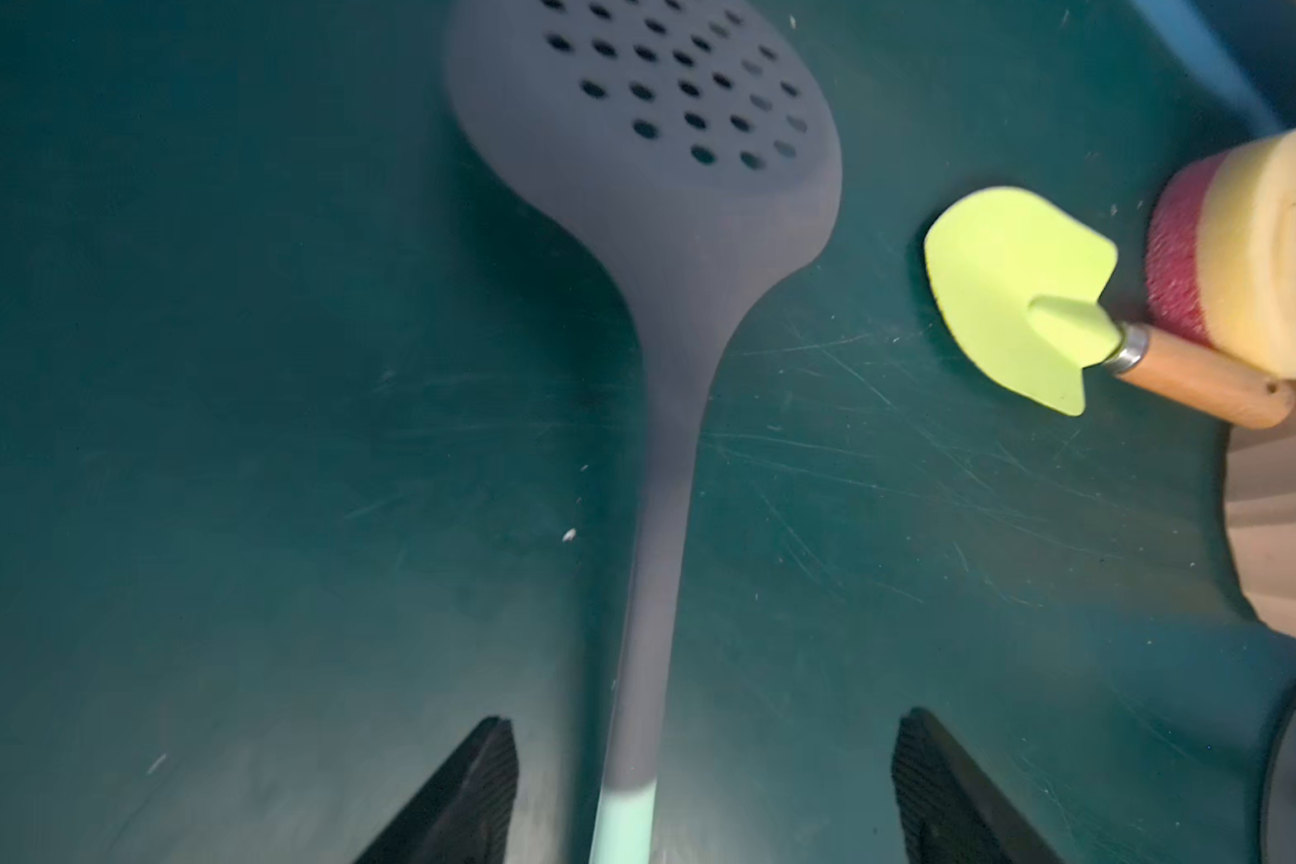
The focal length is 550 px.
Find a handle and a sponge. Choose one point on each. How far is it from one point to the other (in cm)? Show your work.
Handle: pixel (1157, 362), depth: about 22.8 cm
Sponge: pixel (1251, 259), depth: about 22.5 cm
Gap in the image plane: about 5.3 cm
Depth gap = 22.8 - 22.5 = 0.3 cm
Straight-line distance = sqrt(gap in the image plane^2 + depth gap^2) = sqrt(5.3^2 + 0.3^2) = 5.3 cm
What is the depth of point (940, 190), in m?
0.214
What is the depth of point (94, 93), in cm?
12.0
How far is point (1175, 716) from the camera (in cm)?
27.2
